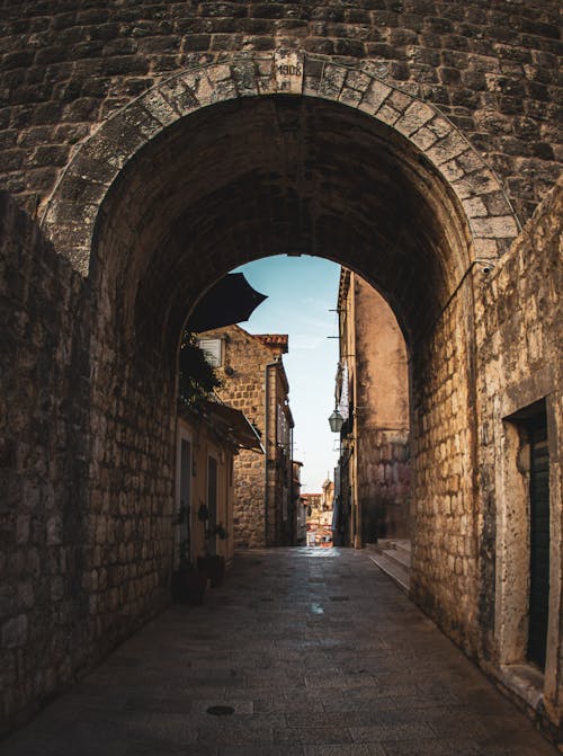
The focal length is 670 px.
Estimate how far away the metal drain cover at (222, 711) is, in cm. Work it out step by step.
Endpoints: (206, 711), (234, 710)
Real span ~ 17.1 cm
Span in pixels = sqrt((234 - 206)**2 + (711 - 710)**2) = 28 px
Distance = focal length * real span / span in pixels = 670 * 17.1 / 28 = 409.2 cm
